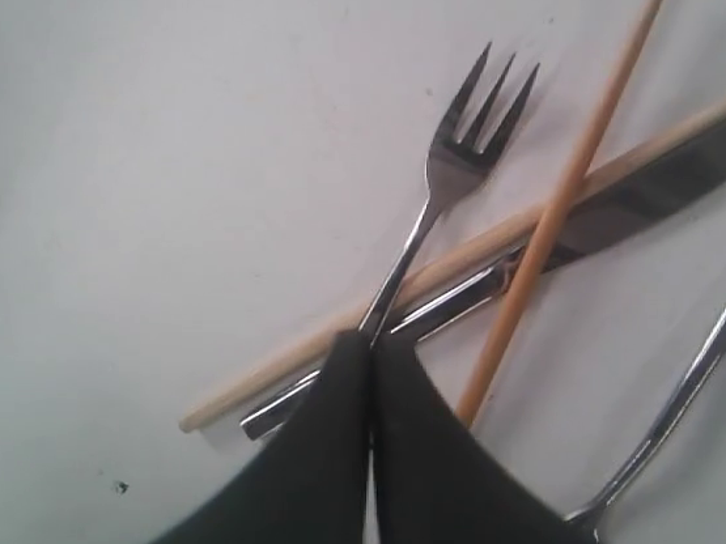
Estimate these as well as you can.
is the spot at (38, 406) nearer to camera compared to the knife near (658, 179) no
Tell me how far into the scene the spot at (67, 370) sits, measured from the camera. Its depth is about 26.3 cm.
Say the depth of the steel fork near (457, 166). Its depth is about 22.5 cm.
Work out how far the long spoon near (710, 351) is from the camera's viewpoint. The camera is 21.8 cm from the long spoon near (710, 351).
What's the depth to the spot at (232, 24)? I'd say 24.2 cm.
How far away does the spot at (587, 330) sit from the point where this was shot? The depth is 22.5 cm.
